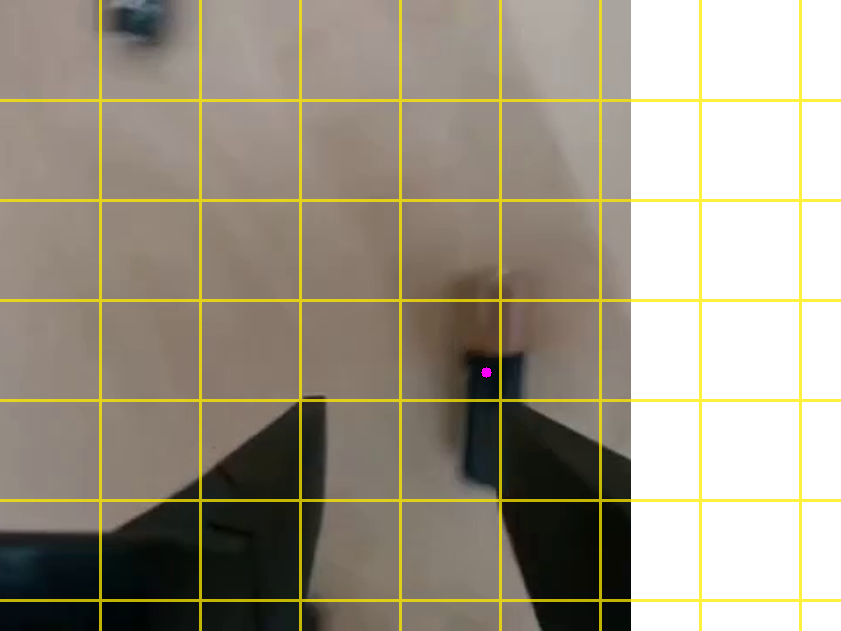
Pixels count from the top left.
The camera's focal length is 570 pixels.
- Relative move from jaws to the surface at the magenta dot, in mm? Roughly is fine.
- Right: 18 millimetres, up: 0 millimetres, forward: 18 millimetres.
